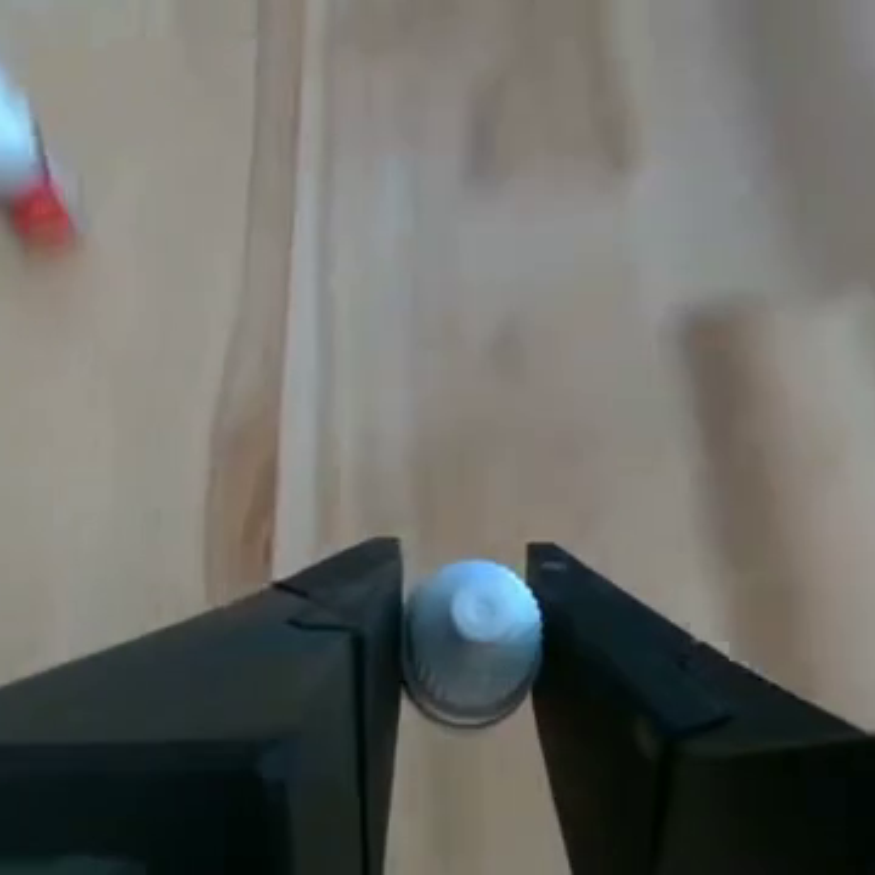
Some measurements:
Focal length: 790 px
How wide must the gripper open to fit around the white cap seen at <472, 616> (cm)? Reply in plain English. A grasp on the white cap seen at <472, 616> requires a jaw opening of about 1.4cm.
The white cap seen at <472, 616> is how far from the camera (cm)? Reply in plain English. The camera is separated from the white cap seen at <472, 616> by 8.4cm.
